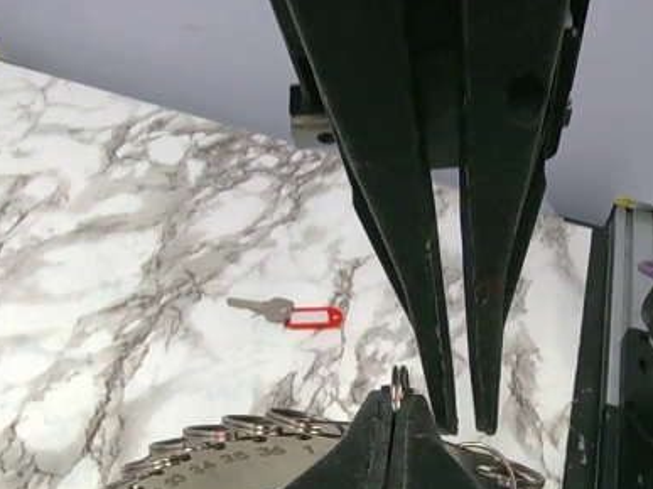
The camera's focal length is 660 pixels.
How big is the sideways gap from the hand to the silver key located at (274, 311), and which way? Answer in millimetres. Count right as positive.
-114
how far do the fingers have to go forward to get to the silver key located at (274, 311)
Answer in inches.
10.5
